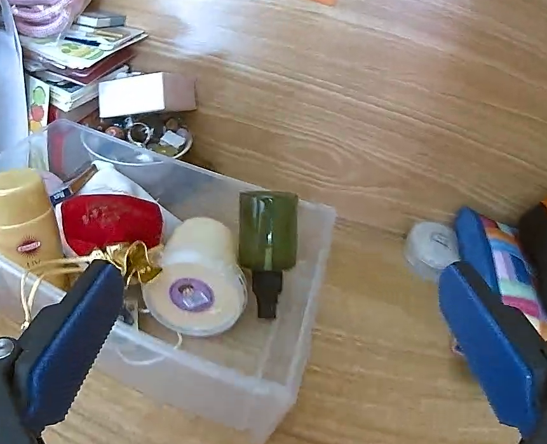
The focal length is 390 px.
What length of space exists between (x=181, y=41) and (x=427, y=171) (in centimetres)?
28.1

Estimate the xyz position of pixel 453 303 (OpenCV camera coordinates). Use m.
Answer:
(0.050, 0.024, 0.100)

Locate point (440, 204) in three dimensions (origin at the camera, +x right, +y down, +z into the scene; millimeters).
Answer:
(177, -14, 390)

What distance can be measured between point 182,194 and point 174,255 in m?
0.093

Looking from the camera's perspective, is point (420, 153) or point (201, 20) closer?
point (201, 20)

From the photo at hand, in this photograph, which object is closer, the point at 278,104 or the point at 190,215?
the point at 190,215

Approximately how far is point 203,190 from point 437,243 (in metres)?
0.235

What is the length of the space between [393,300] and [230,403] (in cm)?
20.1

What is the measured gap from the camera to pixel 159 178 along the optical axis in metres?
0.312

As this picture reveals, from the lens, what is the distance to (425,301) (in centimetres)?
34.6

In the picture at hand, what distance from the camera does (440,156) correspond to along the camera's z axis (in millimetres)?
361

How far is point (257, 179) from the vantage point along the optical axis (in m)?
0.418

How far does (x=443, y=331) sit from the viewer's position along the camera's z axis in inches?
12.56

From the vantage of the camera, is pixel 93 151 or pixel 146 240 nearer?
pixel 146 240

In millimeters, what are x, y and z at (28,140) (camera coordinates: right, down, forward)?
(-204, -60, 274)

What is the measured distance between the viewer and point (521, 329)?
0.074 m

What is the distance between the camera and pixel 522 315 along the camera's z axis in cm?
7.8

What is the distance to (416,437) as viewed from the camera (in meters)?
0.233

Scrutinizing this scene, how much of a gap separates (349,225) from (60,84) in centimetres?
32.4

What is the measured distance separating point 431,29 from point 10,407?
36.7cm

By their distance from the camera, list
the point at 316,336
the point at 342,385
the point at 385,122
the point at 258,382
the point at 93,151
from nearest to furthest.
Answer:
the point at 258,382 < the point at 342,385 < the point at 316,336 < the point at 93,151 < the point at 385,122

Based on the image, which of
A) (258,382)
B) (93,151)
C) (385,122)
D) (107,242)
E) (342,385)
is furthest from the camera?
(385,122)

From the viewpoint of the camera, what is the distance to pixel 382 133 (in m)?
0.362
